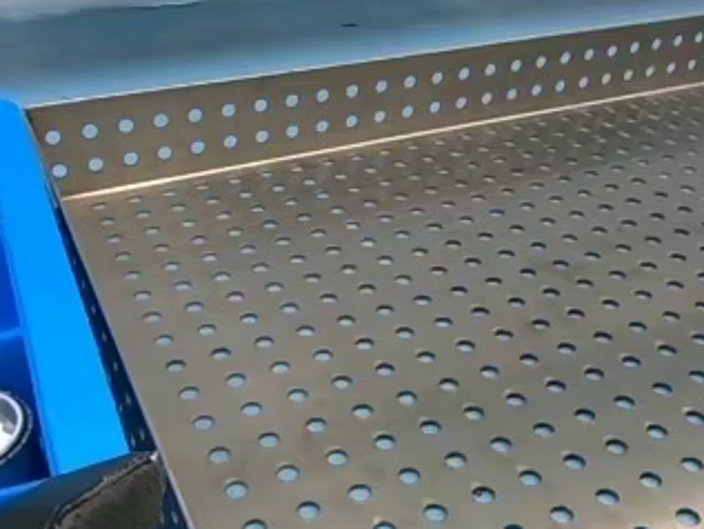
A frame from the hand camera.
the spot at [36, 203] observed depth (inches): 9.4
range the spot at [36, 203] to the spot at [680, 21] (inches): 14.0
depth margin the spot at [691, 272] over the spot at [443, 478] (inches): 3.7
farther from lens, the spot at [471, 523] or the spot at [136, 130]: spot at [136, 130]
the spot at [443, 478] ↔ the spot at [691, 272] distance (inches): 5.9
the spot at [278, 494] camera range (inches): 9.1
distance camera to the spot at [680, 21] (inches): 18.2
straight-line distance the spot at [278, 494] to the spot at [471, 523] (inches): 2.0
